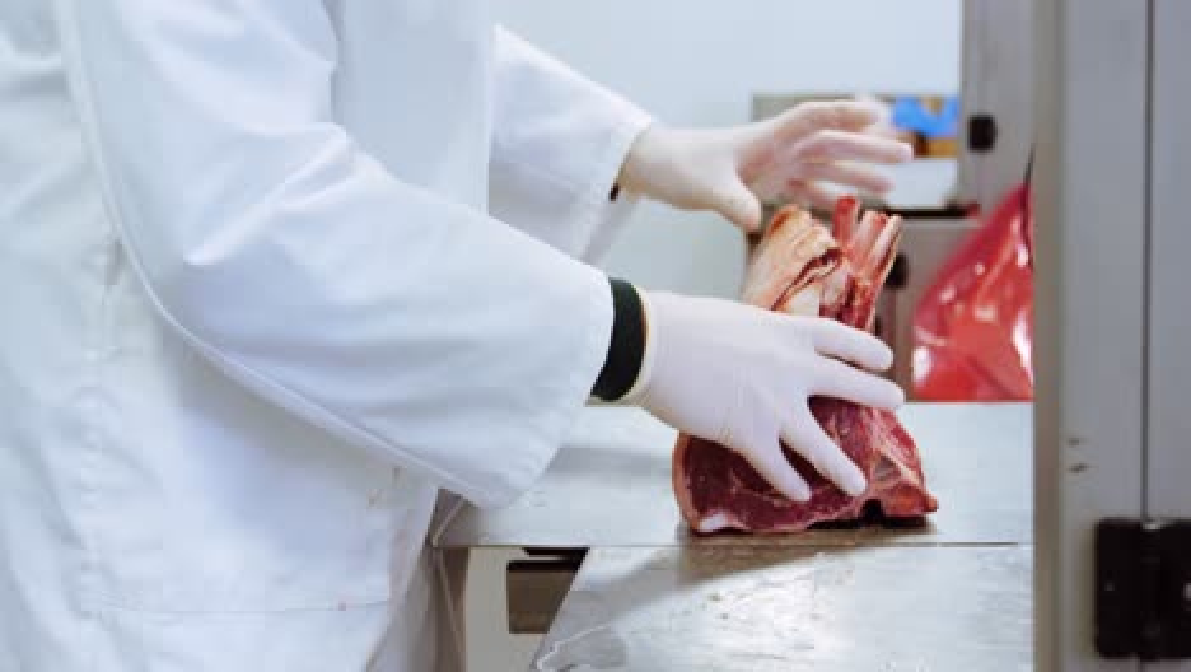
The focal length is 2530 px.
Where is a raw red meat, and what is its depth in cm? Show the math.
Pixel: (856, 428)
Edges: (785, 530), (846, 199)
Size in pixels = √((846 - 785)² + (530 - 199)²) = 337 px
True size ≈ 21.7 cm
Depth = focal length · true size / size in pixels = 2530 · 21.7 / 337 = 162.9 cm
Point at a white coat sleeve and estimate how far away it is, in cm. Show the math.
Pixel: (558, 148)
Edges: (517, 36), (589, 258)
Size in pixels = √((589 - 517)² + (258 - 36)²) = 233 px
True size ≈ 16.7 cm
Depth = focal length · true size / size in pixels = 2530 · 16.7 / 233 = 181.3 cm
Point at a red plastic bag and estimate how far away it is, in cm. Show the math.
Pixel: (981, 314)
Edges: (955, 400), (1019, 187)
Size in pixels = √((1019 - 955)² + (400 - 187)²) = 222 px
True size ≈ 21.8 cm
Depth = focal length · true size / size in pixels = 2530 · 21.8 / 222 = 248.4 cm
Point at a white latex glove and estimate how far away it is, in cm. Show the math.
Pixel: (764, 161)
Edges: (619, 179), (909, 146)
Size in pixels = √((909 - 619)² + (179 - 146)²) = 292 px
True size ≈ 21.4 cm
Depth = focal length · true size / size in pixels = 2530 · 21.4 / 292 = 185.4 cm
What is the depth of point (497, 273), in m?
1.399
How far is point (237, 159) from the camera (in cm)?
134.7
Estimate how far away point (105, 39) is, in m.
1.346
